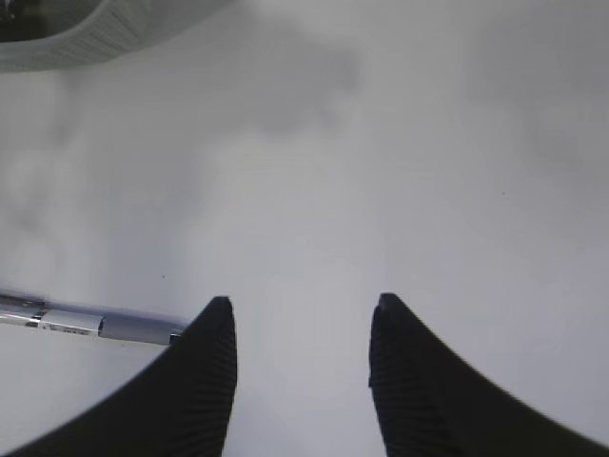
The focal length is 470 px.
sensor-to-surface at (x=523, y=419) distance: 6.8 cm.
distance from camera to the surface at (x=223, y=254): 28.1 cm.
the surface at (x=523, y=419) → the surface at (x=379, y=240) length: 22.0 cm.
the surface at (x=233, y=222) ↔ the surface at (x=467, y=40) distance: 17.7 cm.
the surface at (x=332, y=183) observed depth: 28.2 cm.
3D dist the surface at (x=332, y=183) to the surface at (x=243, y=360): 12.2 cm.
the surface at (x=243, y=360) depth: 28.8 cm.
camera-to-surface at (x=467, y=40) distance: 28.0 cm.
